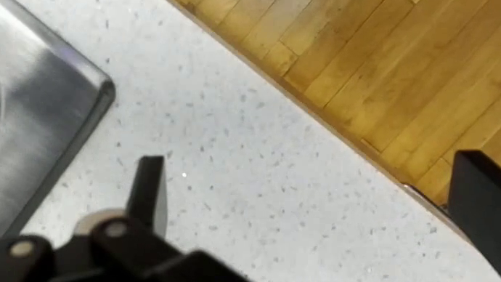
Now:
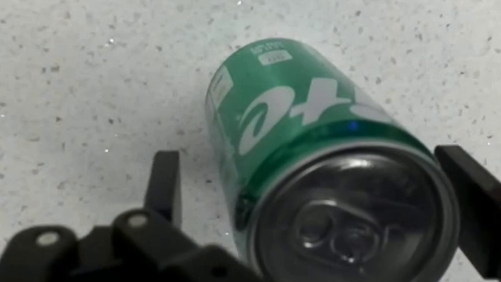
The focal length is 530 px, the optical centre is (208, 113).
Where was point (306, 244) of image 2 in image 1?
out of view
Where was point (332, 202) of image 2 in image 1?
out of view
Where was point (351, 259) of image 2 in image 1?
out of view
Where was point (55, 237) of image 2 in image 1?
on the gripper
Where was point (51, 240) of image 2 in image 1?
on the gripper
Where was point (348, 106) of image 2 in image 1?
out of view
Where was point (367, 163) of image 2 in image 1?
out of view
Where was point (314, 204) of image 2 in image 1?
out of view
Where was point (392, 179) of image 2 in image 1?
out of view
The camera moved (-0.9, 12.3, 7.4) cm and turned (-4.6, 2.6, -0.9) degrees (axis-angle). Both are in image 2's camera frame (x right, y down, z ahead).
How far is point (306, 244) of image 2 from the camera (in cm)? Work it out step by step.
Match in image 1: out of view, so can't triangulate
Depth ≈ 14.2 cm
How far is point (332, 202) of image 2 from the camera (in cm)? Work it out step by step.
Match in image 1: out of view, so can't triangulate
Depth ≈ 13.8 cm
